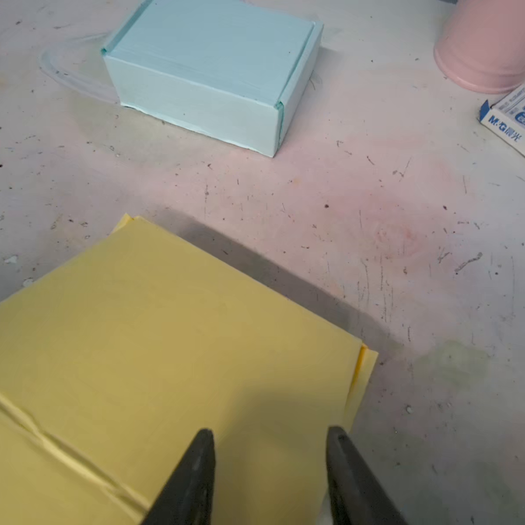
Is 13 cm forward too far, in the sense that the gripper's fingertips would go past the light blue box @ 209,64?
No.

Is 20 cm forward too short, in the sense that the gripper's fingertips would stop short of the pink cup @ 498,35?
Yes.

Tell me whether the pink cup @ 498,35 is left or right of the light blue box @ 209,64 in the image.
Right.

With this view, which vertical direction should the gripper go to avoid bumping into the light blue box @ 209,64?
Down.

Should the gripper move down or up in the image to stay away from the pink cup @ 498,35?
Down.

